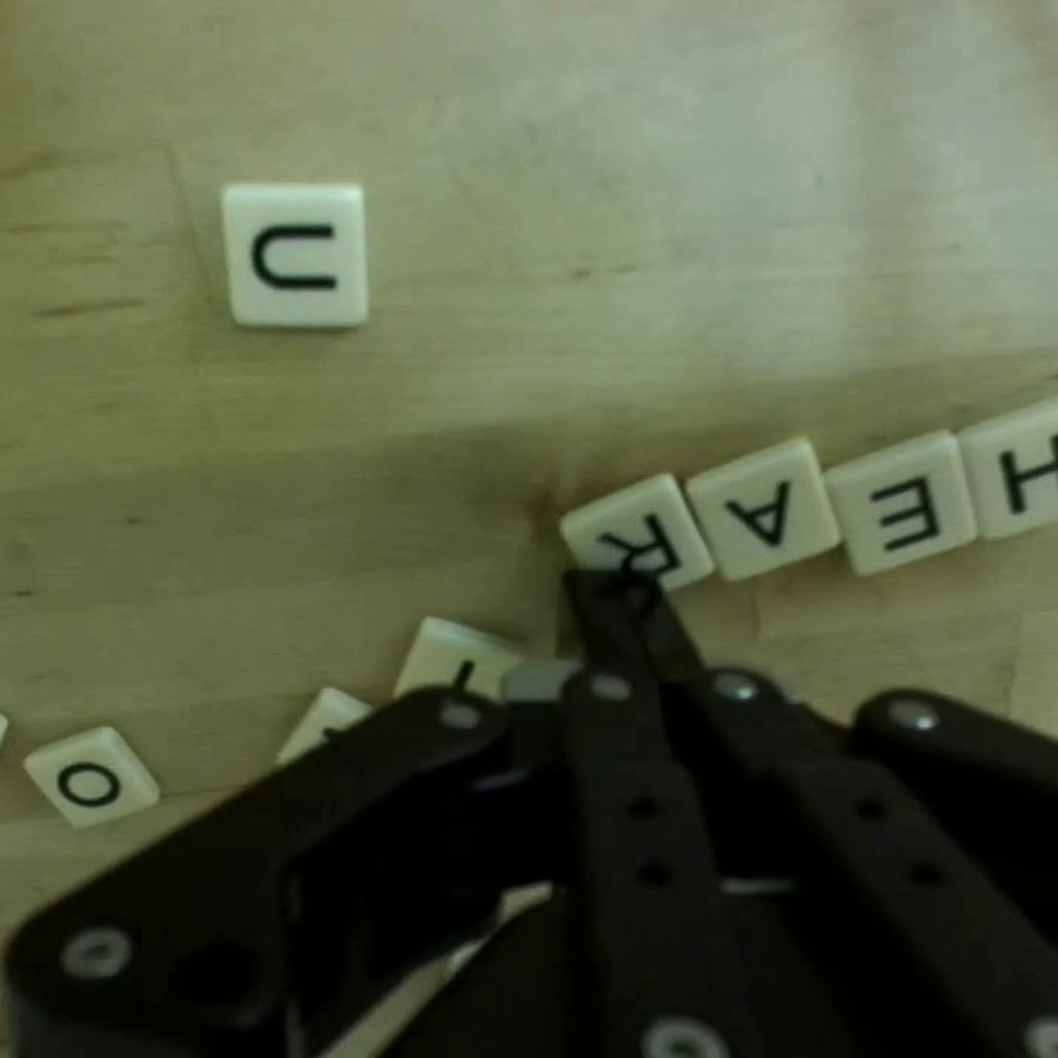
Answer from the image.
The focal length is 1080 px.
> Find the true width of the tile at [757, 497]. Give it in meters.
0.019 m
> Work out how far the tile at [757, 497] is from the camera's viewpoint.
A) 0.028 m
B) 0.161 m
C) 0.050 m
D) 0.090 m
B
